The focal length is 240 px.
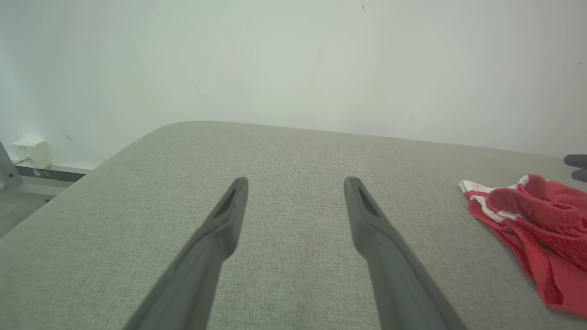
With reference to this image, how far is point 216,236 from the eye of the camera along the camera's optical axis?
78 millimetres

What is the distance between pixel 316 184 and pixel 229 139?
200 mm

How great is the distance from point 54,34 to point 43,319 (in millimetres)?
799

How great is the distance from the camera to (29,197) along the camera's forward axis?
0.664 meters

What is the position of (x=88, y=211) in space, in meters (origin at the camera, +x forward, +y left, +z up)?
(0.263, 0.235, -0.053)

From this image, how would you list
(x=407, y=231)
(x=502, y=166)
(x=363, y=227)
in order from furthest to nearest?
1. (x=502, y=166)
2. (x=407, y=231)
3. (x=363, y=227)

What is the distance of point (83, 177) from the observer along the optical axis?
33.1 centimetres

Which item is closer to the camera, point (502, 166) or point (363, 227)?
point (363, 227)

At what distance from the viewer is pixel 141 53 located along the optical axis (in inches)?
24.77

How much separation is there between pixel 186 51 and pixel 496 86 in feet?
2.636

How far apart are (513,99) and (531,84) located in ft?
0.168

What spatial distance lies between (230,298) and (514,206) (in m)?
0.305

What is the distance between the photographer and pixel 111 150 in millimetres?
764

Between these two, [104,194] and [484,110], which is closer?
[104,194]

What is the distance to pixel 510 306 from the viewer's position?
19.4cm

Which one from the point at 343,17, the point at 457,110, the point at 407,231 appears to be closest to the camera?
the point at 407,231

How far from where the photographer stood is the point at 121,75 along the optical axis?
0.658m

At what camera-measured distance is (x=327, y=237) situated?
245 millimetres

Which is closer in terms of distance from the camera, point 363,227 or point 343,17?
point 363,227

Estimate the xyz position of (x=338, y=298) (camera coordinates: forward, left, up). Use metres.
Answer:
(0.196, -0.038, -0.114)

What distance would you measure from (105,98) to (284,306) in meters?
0.802

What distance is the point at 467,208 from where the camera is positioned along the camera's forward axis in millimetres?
290

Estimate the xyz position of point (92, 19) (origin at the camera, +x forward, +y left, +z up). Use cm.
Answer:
(60.0, 51.6, 37.5)
